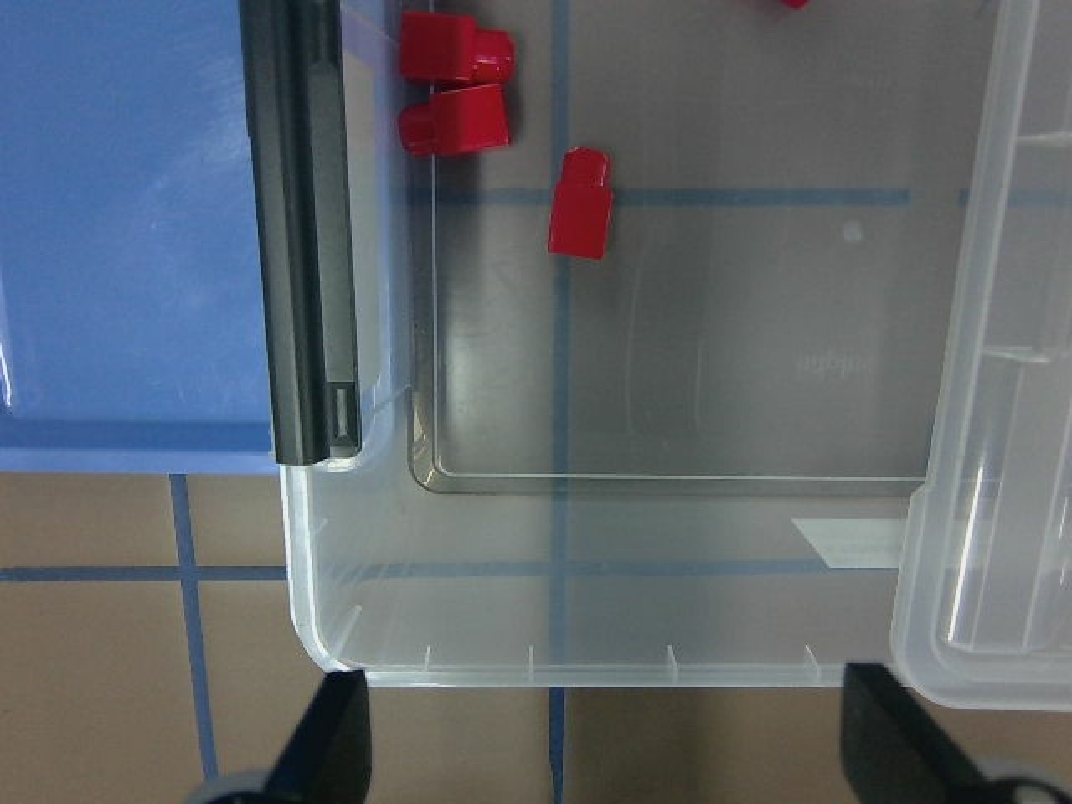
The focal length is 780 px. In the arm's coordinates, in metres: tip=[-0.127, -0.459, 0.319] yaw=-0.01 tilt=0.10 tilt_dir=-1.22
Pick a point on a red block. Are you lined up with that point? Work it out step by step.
Red block: pixel (582, 193)
Going straight down, the gripper lands at: (544, 389)
Offset right in the image ≈ 0.021 m
Offset up in the image ≈ 0.114 m
Image right, in the arm's axes = (cos(yaw), sin(yaw)) = (cos(-0.01), sin(-0.01)) = (1.000, -0.010)
Image up, in the arm's axes = (-sin(yaw), cos(yaw)) = (0.010, 1.000)
Move = offset right · image right + offset up · image up = 0.021 · (1.000, -0.010) + 0.114 · (0.010, 1.000) = (0.022, 0.114) m
Goal = tip + move = (-0.127, -0.459) + (0.022, 0.114) = (-0.105, -0.345) m
Length of the move = √(0.022² + 0.114²) = 0.116 m
Lined up (within 0.02 m)? 0.116 ≥ 0.02, so no
